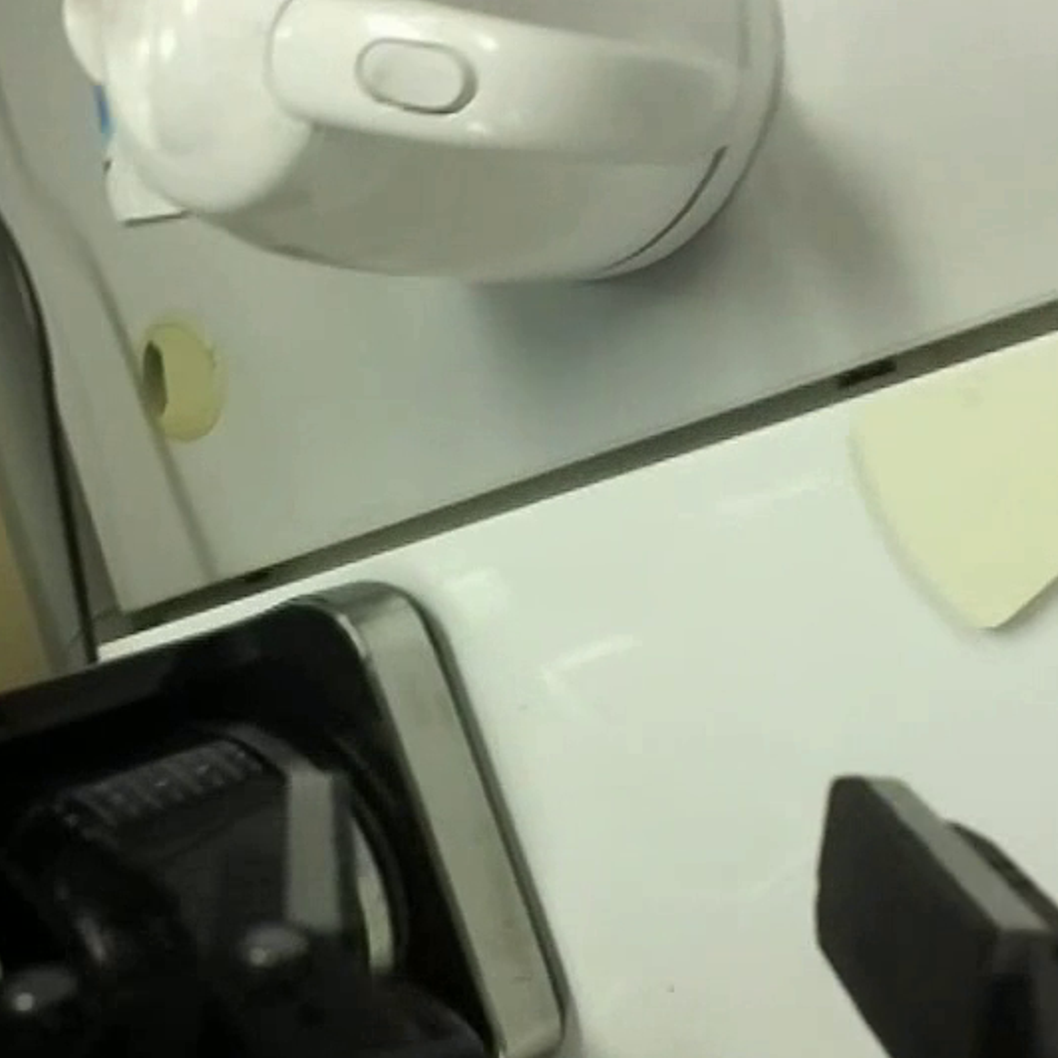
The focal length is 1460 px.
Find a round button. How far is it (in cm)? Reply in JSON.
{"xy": [416, 76], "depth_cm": 38.5}
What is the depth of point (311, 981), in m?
0.12
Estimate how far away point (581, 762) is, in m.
0.51
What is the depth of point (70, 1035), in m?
0.11
